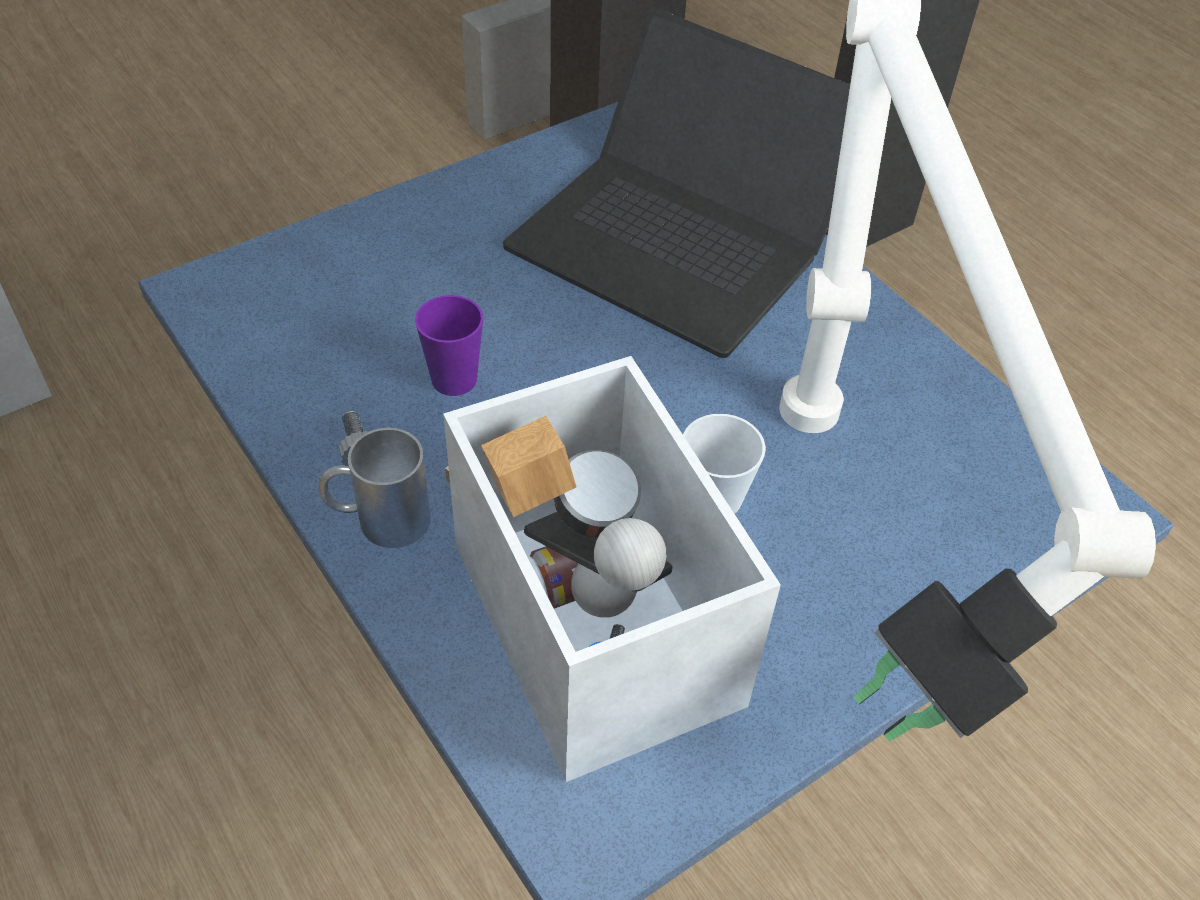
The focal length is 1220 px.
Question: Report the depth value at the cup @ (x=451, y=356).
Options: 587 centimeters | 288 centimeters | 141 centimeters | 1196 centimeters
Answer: 141 centimeters

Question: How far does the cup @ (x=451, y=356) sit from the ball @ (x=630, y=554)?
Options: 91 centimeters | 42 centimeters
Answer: 42 centimeters

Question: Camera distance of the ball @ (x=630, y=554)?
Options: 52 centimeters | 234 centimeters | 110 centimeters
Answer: 110 centimeters

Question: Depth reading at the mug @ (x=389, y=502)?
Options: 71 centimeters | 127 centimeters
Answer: 127 centimeters

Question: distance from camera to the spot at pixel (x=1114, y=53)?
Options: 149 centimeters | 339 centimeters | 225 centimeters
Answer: 339 centimeters

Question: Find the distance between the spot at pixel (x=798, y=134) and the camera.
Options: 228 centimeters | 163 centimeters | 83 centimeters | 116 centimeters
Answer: 163 centimeters

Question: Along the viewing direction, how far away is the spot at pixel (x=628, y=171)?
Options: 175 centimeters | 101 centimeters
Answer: 175 centimeters

